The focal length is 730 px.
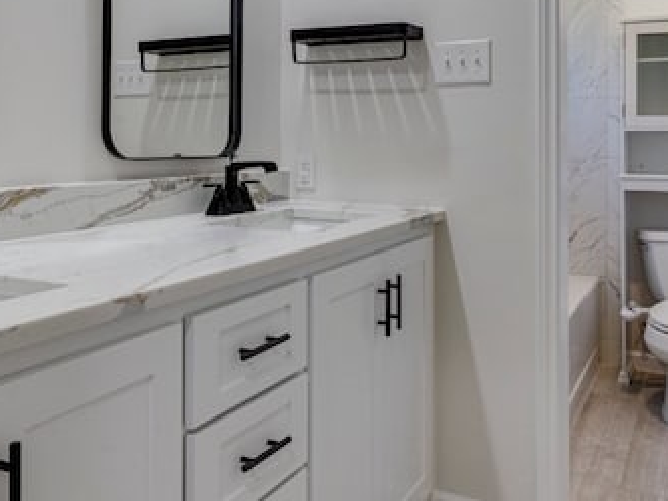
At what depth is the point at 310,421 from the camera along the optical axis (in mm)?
1460

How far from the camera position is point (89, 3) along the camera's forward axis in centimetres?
158

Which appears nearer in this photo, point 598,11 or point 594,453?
point 594,453

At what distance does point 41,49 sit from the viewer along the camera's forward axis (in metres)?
1.47

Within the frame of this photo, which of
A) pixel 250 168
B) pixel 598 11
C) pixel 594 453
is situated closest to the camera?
pixel 250 168

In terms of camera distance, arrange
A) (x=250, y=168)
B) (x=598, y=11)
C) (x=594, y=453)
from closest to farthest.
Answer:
1. (x=250, y=168)
2. (x=594, y=453)
3. (x=598, y=11)

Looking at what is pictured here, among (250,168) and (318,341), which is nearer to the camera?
(318,341)

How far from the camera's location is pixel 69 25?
1.53m

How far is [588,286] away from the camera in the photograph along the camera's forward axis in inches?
137

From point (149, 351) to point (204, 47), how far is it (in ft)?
3.92

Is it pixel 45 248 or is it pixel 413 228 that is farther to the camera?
pixel 413 228

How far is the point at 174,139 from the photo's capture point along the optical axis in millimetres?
1892

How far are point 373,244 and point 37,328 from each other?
1.02 metres

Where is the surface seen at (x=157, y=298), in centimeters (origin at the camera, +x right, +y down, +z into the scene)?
(-24, 7, 99)

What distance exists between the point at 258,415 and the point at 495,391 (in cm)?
101

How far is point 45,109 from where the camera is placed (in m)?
1.50

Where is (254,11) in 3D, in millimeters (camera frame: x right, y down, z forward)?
(-243, -731, 2171)

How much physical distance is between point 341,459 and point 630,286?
257 centimetres

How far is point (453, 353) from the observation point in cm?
214

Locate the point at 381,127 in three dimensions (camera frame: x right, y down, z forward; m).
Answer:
(0.14, -0.37, 2.17)

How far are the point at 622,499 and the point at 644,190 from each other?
63.1 inches

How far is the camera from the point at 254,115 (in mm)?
2211

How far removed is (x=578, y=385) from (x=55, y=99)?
7.97ft
